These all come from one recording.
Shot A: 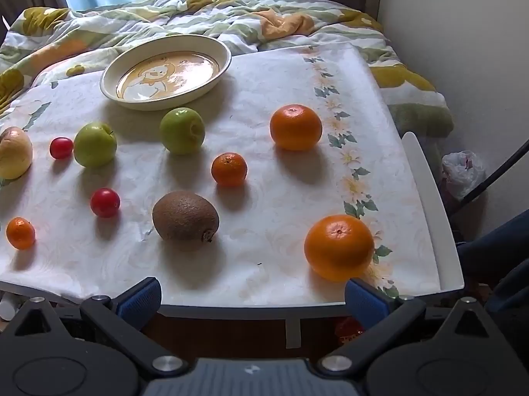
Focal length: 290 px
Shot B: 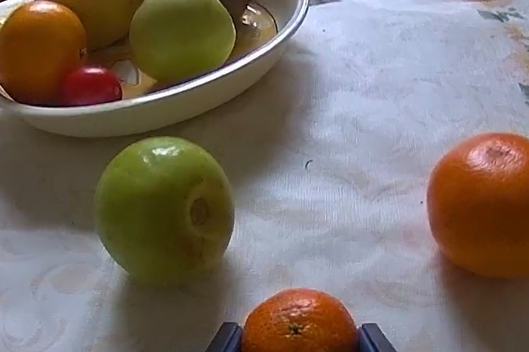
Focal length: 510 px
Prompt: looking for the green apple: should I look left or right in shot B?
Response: left

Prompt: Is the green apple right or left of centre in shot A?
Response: left

